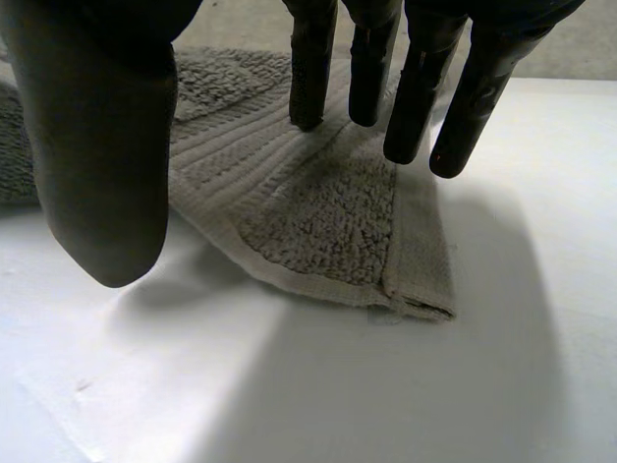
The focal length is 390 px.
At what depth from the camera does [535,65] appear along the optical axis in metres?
0.53

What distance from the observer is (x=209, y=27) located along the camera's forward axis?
2.191ft

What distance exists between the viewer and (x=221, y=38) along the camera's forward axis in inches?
26.38

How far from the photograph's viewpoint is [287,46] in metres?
0.64
